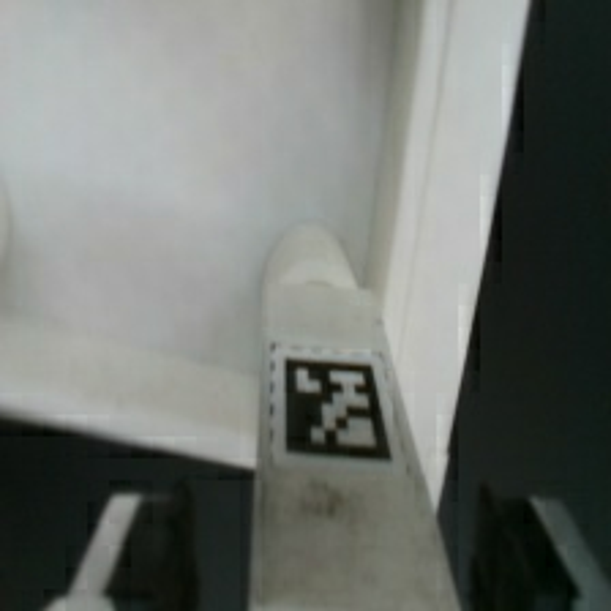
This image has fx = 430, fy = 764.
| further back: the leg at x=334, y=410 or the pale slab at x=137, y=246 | The pale slab. |
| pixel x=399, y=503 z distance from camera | 7.5 cm. |
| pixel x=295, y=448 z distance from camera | 8.0 cm. |
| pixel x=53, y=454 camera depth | 16.0 cm. |
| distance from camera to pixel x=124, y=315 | 14.8 cm. |
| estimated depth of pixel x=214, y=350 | 15.3 cm. |
